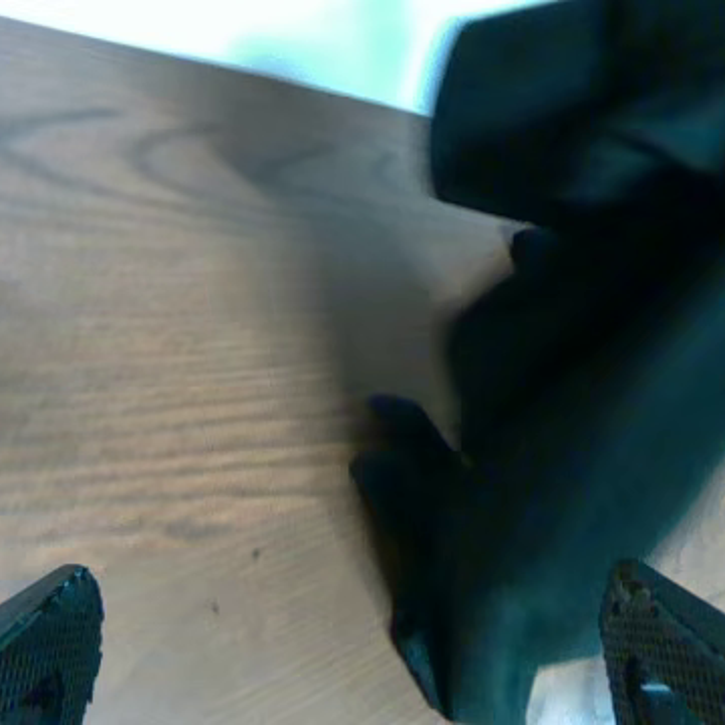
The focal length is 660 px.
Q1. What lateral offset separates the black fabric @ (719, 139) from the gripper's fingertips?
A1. 15.1 centimeters right.

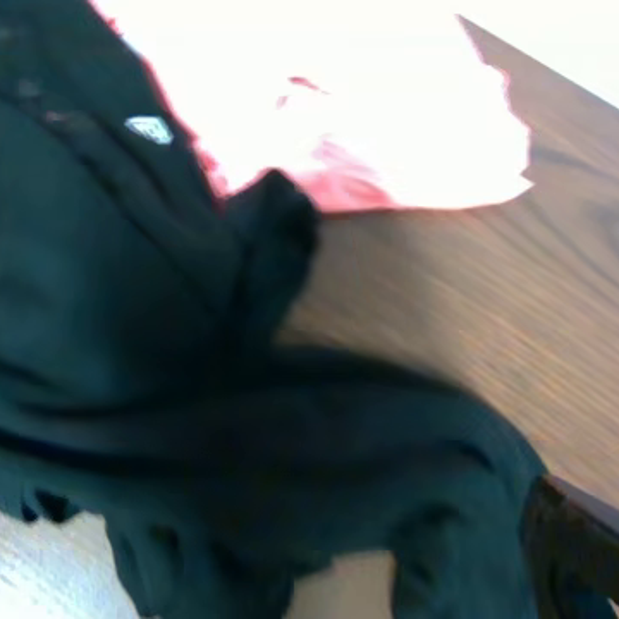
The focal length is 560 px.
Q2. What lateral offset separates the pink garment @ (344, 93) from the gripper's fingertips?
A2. 6.6 centimeters right.

